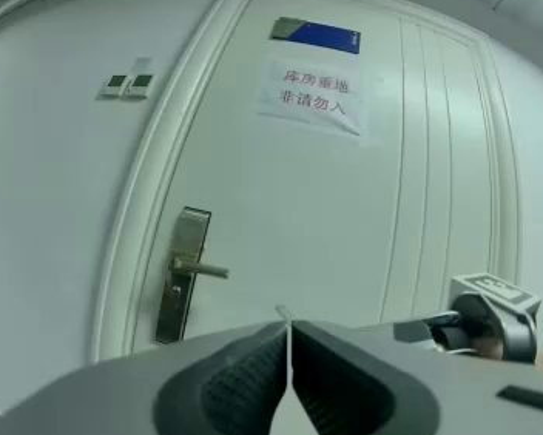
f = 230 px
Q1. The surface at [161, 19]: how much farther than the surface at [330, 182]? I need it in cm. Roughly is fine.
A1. 14

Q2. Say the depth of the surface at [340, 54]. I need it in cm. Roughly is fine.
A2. 58

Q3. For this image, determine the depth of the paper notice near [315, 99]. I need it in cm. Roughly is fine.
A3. 56

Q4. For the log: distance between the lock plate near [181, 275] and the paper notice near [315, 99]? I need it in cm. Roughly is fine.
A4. 54

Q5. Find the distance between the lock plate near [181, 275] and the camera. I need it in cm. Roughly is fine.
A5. 49

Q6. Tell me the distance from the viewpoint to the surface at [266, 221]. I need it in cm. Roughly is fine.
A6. 51

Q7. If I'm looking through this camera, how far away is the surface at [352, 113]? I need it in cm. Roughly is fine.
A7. 55

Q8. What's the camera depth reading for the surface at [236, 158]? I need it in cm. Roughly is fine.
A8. 54

